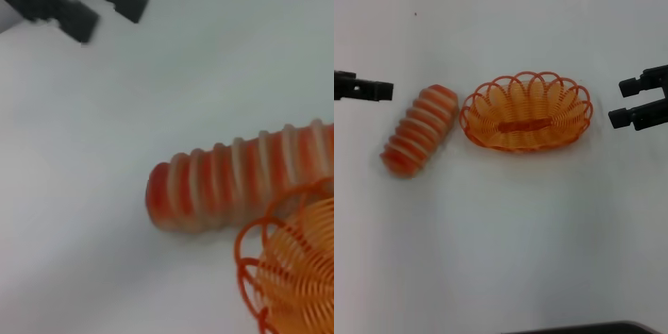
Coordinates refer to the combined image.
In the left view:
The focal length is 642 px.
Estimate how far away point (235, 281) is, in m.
0.40
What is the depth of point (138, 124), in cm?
57.0
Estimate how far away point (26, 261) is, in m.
0.48
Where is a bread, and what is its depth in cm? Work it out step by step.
Pixel: (249, 173)
Opposite edges: (240, 138), (261, 215)
Apparent span = sqrt((261 - 240)**2 + (215 - 138)**2) = 80 px
True span ~ 5.6 cm
Depth = focal length * true span / apparent span = 642 * 5.6 / 80 = 44.9 cm
